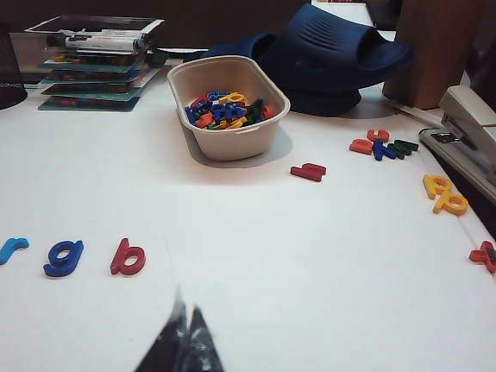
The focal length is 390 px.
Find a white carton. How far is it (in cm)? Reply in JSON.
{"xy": [234, 73], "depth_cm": 53.3}
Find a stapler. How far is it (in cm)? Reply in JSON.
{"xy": [464, 141], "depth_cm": 41.4}
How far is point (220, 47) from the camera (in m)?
0.580
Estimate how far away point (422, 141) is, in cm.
45.3
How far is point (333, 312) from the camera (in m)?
0.261
